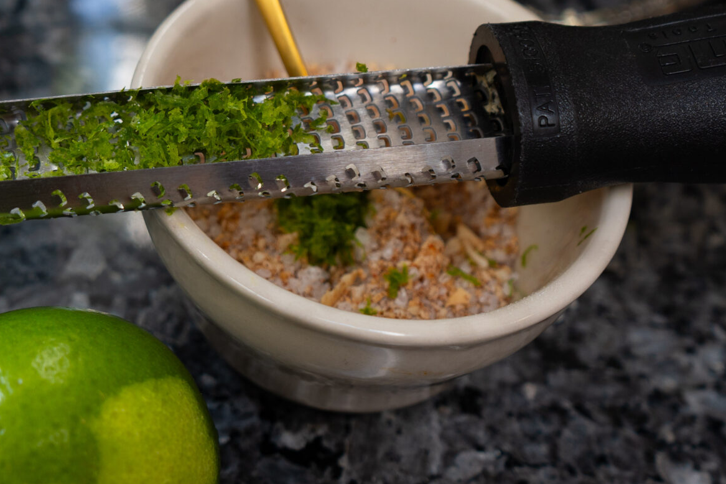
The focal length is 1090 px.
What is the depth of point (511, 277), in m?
0.236
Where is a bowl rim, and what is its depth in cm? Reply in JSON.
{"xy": [358, 322], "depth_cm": 19.1}
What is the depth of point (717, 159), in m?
0.207
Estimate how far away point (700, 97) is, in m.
0.204
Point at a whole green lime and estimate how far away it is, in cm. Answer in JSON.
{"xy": [40, 477], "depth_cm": 17.7}
